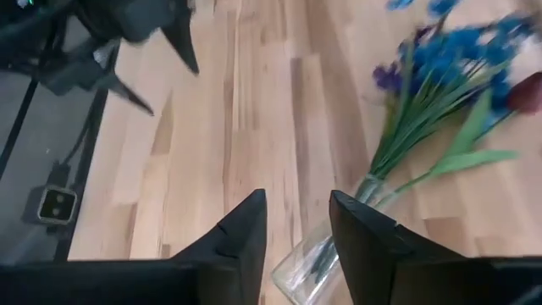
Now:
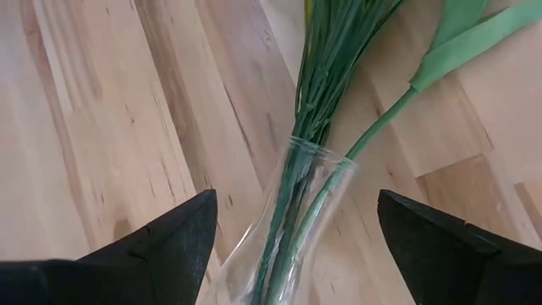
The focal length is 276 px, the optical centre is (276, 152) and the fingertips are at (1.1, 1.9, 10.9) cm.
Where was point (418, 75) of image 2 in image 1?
[434, 167]
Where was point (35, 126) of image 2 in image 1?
[213, 131]
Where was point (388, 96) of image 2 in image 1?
[417, 174]
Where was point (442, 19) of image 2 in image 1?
[450, 146]
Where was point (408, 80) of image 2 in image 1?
[429, 168]
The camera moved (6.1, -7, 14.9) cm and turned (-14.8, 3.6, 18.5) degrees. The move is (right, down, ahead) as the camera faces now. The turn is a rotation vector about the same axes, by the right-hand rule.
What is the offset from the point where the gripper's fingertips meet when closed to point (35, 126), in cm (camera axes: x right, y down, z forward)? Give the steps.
Same point in image 1: (213, 131)
Lens distortion: small
Without the rotation = (213, 131) rotated by (14.8, -3.6, -18.5) degrees = (176, 82)
Parallax in x = 176 - 35 = 141 px
Pixels from centre = 176 - 276 = -100 px
Depth = (focal length × move right - pixels from centre × move ahead) / parallax = (276 × 6.1 - (-100) × 14.9) / 141 = (1683.6 - (-1490)) / 141 = 3173.6 / 141 = 22.5 cm
Right of the camera ≈ -19.9 cm
Down from the camera ≈ -2.1 cm
From the fingertips = (right, down, depth) - fingertips = (-19.9, -2.1, 22.5) - (1.1, 1.9, 10.9) = (-21.0, -4.0, 11.6) cm
Between the fingers? no
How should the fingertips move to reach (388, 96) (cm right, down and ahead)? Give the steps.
Same point in image 1: (417, 174)
Lens distortion: small
Without the rotation = (417, 174) rotated by (14.8, -3.6, -18.5) degrees = (388, 60)
Parallax in y = 60 - 96 = -36 px
Pixels from centre = 60 - 152 = -92 px
Depth = (focal length × move down - pixels from centre × move ahead) / parallax = (276 × (-7) - (-92) × 14.9) / (-36) = (-1932 - (-1370.8)) / (-36) = -561.2 / (-36) = 15.6 cm
Right of the camera = (x - centre x) × depth / focal length = (388 - 276) × 15.6 / 276 = 6.3 cm
Down from the camera = (y - centre y) × depth / focal length = (96 - 152) × 15.6 / 276 = -3.2 cm
From the fingertips = (right, down, depth) - fingertips = (6.3, -3.2, 15.6) - (1.1, 1.9, 10.9) = (5.2, -5.1, 4.7) cm
Between the fingers? no
